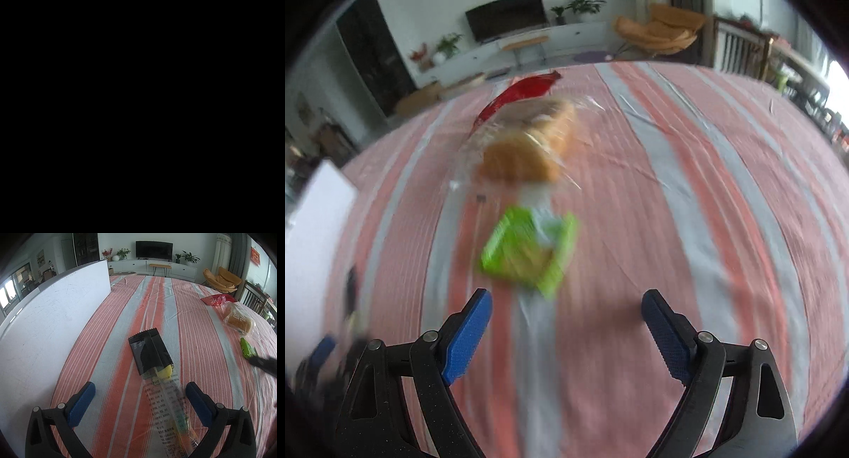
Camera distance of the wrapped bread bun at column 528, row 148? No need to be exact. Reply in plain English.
Looks like 137 mm.

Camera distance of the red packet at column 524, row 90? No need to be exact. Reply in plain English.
Looks like 194 mm.

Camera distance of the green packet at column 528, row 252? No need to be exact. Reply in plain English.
Looks like 129 mm.

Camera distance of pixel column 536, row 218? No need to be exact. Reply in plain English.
Looks like 141 mm.

